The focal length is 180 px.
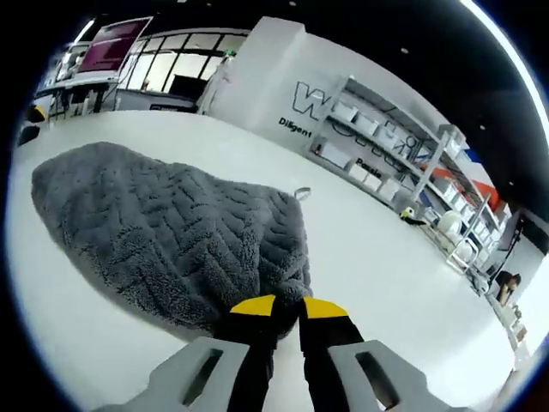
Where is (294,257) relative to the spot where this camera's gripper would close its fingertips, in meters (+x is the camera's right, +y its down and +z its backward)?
(-0.004, -0.023, -0.006)

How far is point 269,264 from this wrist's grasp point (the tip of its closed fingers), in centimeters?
2.9

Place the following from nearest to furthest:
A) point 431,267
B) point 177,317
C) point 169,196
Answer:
point 177,317
point 169,196
point 431,267

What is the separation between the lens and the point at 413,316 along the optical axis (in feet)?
0.610

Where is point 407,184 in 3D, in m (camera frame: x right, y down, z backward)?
(2.016, -0.486, -2.437)

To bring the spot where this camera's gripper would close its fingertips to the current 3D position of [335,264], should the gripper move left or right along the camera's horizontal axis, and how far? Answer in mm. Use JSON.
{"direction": "right", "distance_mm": 57}

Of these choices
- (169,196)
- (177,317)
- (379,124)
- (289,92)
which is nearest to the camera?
(177,317)

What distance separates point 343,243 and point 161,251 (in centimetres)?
26.9

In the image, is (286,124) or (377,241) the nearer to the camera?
(377,241)

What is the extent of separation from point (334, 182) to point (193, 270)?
2.538 ft

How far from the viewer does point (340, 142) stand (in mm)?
2468

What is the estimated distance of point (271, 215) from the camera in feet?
0.562

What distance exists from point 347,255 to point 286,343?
0.184 m

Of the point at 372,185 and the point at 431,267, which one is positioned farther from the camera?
the point at 372,185

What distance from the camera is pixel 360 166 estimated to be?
255.2 centimetres

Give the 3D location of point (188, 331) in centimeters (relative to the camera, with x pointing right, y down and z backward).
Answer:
(-6.0, 7.4, -8.4)

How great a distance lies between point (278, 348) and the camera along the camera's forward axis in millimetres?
101

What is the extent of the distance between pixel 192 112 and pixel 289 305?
114.56 inches

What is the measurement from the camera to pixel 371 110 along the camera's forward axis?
2188mm

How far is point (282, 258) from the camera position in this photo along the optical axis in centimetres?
13.0

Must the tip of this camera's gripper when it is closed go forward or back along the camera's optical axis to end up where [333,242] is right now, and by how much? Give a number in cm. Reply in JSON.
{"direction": "forward", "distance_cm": 15.0}

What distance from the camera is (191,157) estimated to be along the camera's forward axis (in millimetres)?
313

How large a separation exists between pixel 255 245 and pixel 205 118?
100.7 cm

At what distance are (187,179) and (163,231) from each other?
2.63 inches

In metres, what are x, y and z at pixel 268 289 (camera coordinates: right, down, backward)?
(-0.011, 0.051, -0.114)

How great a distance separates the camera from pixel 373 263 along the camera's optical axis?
0.278 metres

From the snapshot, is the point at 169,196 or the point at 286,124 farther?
the point at 286,124
